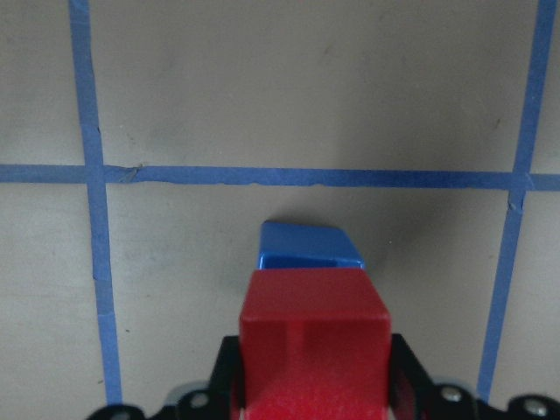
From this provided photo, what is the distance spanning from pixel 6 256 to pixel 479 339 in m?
0.287

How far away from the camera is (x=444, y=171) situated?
0.228m

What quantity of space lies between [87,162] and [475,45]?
21.5 cm

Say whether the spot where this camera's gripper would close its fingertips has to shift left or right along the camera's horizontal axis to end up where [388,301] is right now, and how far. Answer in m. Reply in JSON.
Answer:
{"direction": "right", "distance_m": 0.053}

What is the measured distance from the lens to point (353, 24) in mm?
207

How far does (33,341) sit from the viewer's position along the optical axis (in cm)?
24.5

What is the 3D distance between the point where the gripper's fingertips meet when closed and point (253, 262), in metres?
0.086

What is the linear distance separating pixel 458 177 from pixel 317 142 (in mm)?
83

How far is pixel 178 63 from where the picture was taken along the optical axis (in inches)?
8.21

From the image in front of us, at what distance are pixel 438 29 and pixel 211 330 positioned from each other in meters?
0.211

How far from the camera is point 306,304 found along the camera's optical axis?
14.3 centimetres

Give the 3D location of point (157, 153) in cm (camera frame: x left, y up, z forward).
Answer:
(6.7, 3.0, 22.0)

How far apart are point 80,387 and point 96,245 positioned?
0.096 metres

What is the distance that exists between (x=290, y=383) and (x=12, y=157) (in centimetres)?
18.8

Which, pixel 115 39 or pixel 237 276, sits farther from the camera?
pixel 237 276

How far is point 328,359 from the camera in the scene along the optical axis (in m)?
0.139

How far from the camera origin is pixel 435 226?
0.773 feet

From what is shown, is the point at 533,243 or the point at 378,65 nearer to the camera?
the point at 378,65

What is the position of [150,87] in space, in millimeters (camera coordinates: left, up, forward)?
(68, 64, 211)

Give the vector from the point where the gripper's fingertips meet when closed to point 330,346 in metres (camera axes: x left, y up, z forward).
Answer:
(-0.005, 0.011, -0.022)

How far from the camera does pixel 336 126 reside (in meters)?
0.220

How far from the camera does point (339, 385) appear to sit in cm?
14.1

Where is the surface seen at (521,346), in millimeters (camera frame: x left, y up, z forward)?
(-152, -87, 258)

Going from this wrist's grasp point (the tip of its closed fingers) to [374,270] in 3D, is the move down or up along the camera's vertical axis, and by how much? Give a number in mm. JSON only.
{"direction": "up", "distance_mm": 22}
